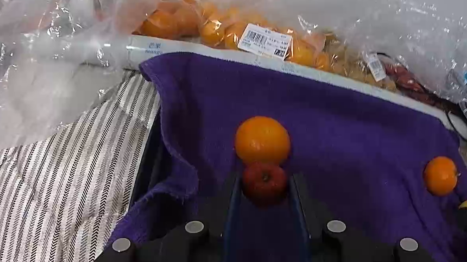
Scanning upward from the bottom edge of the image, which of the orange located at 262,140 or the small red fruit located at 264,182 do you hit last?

the orange

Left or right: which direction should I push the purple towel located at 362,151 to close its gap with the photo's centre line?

left

